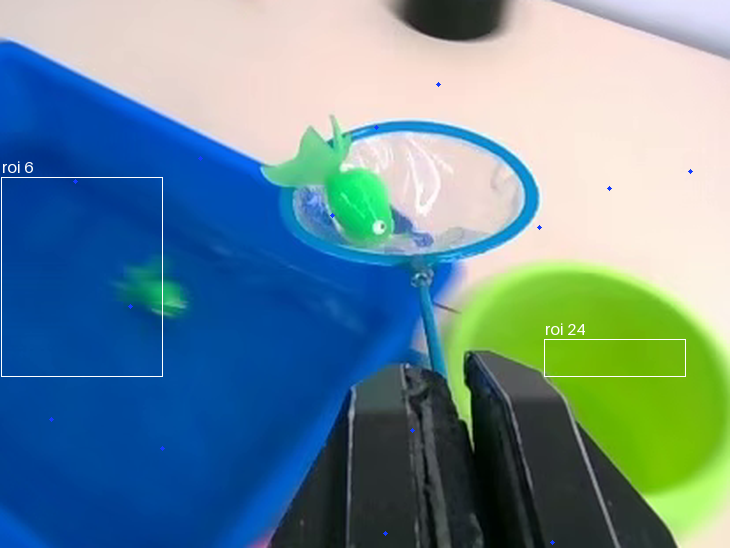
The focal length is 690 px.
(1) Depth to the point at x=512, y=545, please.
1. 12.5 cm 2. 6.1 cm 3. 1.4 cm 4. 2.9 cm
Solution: 2. 6.1 cm
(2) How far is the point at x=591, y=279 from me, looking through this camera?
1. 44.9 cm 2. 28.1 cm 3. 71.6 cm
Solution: 2. 28.1 cm
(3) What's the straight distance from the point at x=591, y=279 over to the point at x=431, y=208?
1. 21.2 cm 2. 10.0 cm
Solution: 2. 10.0 cm
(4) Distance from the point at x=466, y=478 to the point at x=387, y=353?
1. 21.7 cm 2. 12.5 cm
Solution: 1. 21.7 cm
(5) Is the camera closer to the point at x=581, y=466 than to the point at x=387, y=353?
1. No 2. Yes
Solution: 2. Yes
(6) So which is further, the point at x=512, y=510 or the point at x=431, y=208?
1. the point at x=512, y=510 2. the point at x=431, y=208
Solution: 2. the point at x=431, y=208
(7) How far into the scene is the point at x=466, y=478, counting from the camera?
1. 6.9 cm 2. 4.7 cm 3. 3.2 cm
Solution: 1. 6.9 cm
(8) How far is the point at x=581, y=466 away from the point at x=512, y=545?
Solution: 1.1 cm
